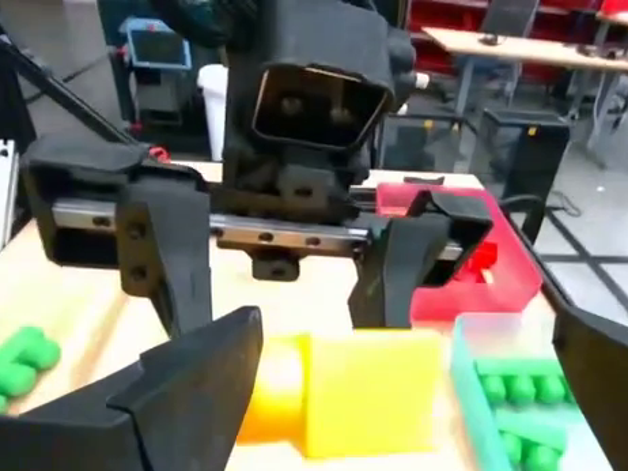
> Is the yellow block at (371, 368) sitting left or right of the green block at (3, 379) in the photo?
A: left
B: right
B
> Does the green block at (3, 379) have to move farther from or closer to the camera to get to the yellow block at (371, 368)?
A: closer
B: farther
A
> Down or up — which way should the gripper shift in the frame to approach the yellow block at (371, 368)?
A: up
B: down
B
